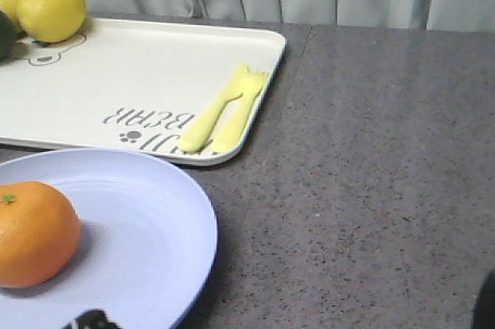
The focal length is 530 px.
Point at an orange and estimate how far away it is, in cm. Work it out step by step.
Location: (17, 233)
Edges: (17, 184), (17, 287)
Size in pixels = 287 − 184 = 103 px
Actual size ≈ 6.7 cm
Distance from the camera = focal length × actual size / size in pixels = 530 × 6.7 / 103 = 34.5 cm
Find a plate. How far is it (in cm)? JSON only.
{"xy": [140, 264], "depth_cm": 37.4}
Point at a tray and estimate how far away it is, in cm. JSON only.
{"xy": [124, 85], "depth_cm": 56.9}
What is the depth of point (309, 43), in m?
0.65
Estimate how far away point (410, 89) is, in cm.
55.9
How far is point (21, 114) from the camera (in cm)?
52.9
